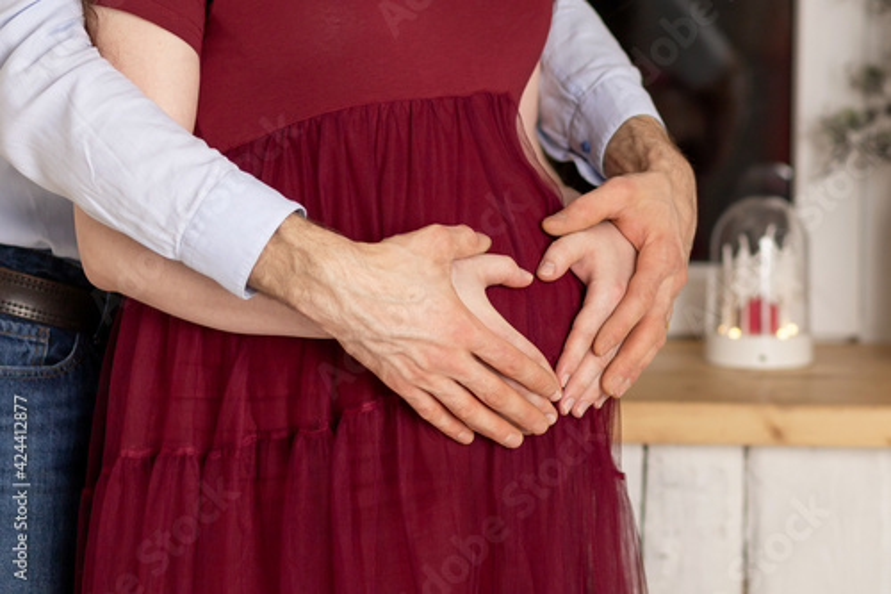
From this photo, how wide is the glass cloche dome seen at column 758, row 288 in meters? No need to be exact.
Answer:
0.1 m.
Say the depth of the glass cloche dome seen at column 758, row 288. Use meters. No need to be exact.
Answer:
1.6 m.
